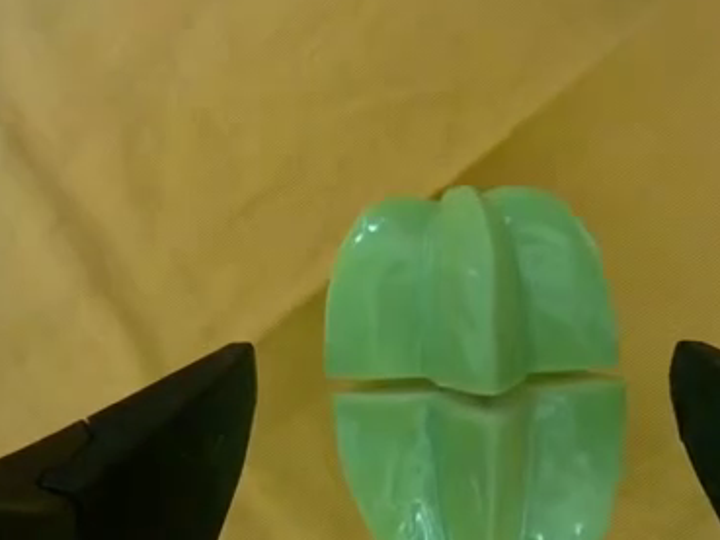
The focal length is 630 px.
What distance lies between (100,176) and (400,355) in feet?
0.281

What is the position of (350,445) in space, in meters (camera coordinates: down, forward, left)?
(0.029, 0.105, 0.001)

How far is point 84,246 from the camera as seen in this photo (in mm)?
145

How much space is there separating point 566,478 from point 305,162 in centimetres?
8.3

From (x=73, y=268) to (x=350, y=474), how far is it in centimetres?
8.2

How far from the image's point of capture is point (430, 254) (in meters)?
0.104

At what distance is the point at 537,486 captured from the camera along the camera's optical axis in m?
0.103

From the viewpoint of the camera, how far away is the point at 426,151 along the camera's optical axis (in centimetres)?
13.6

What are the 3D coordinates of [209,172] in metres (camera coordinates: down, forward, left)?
(-0.022, 0.142, 0.033)

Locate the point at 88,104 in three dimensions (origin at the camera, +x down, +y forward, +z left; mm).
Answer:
(-38, 147, 62)

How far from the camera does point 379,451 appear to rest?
10.4 cm

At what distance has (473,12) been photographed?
136mm

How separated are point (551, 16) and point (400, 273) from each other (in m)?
0.072

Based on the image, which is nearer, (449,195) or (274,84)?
(449,195)

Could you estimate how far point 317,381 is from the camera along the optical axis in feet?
0.451

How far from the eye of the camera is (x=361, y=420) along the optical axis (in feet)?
0.343

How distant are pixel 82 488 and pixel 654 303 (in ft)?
0.366

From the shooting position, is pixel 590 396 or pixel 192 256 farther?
pixel 192 256

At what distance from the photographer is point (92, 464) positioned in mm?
64
